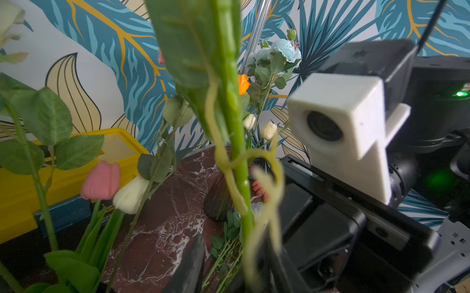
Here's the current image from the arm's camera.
How far off is the stem located at [48, 222] from whoever took this picture?
17.4 centimeters
How far to the side of the end effector does the yellow box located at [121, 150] lie?
left: 26.7 centimeters
The stem located at [48, 222] is on the left or the right of the end effector?
left
How far ahead of the fingertips is the yellow box, measured along the gripper's pointing direction?
28.1 centimeters
